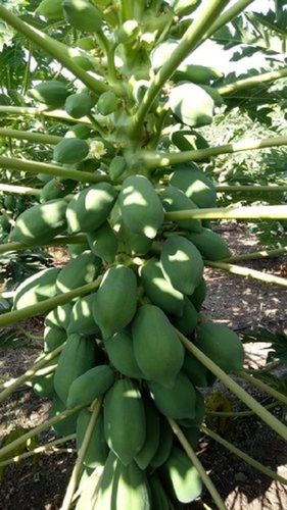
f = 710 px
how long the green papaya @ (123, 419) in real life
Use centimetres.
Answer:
18.5 cm
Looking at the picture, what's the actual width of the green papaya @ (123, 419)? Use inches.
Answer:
3.4 in
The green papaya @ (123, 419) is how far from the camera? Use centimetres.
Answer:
151.3 cm
